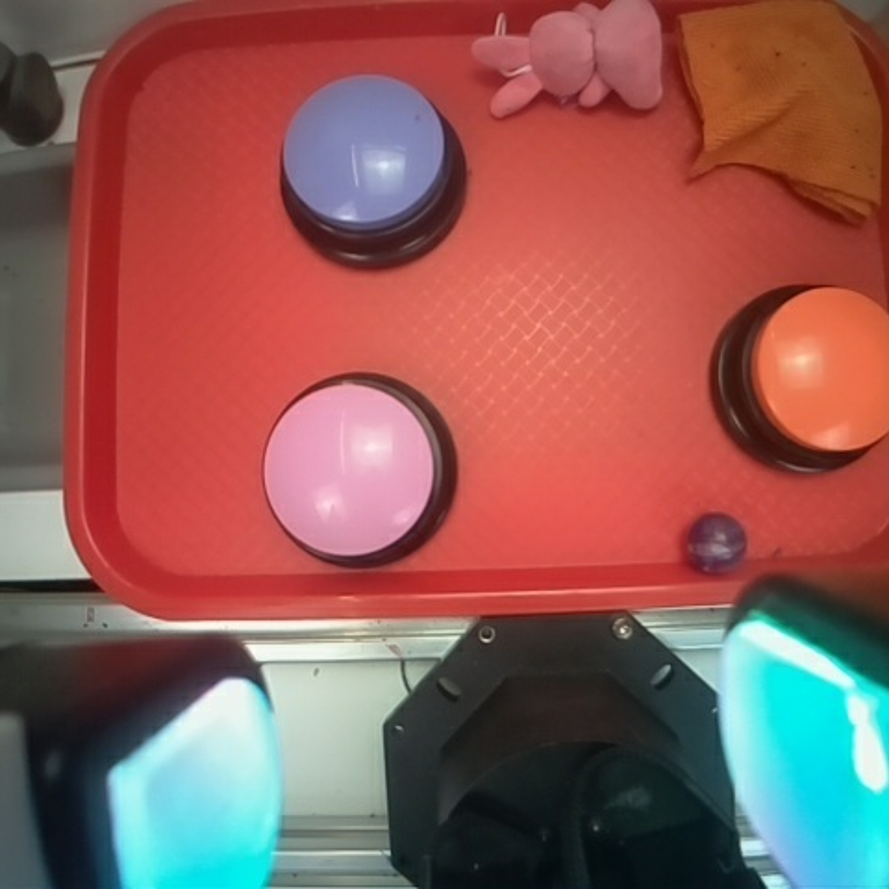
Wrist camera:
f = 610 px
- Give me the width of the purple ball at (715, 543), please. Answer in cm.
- Approximately 2.6 cm.
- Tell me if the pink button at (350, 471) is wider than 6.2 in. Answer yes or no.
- No.
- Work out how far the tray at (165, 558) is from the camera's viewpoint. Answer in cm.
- Approximately 27.2 cm.
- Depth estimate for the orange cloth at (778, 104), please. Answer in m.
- Approximately 0.259 m.
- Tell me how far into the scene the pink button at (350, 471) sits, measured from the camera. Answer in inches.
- Approximately 9.1 in.
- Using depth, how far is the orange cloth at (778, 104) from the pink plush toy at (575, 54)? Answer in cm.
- Approximately 9.3 cm.
